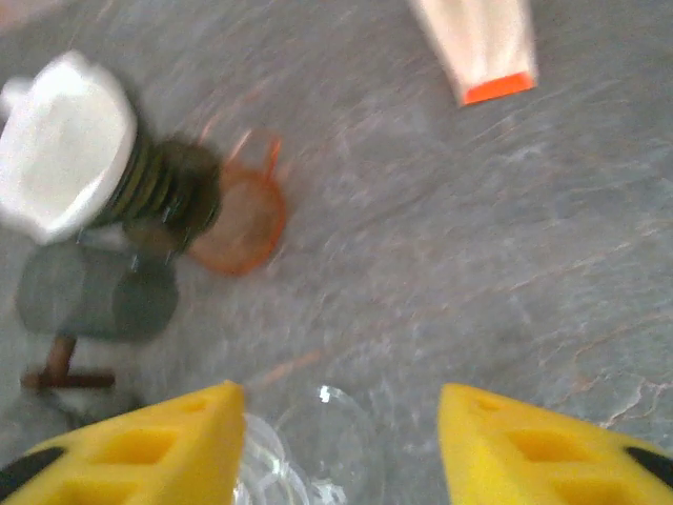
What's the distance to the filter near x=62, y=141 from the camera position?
23.5 cm.
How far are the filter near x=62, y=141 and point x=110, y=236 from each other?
23.2 cm.
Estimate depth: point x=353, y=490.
29.9 cm.
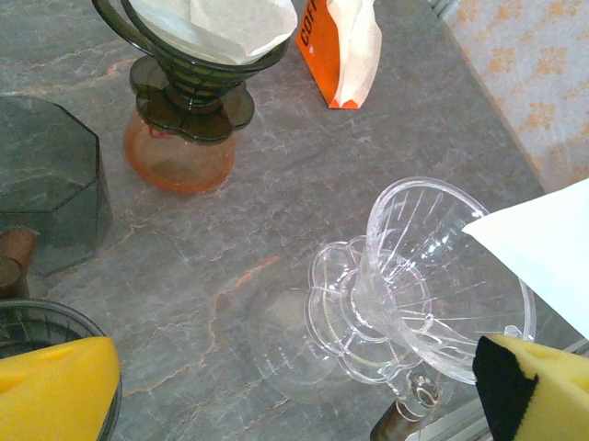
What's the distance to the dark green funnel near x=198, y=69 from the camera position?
21.4 cm.
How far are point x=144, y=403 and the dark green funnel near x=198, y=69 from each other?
23.4 cm.
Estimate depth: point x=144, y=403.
26.1 cm.
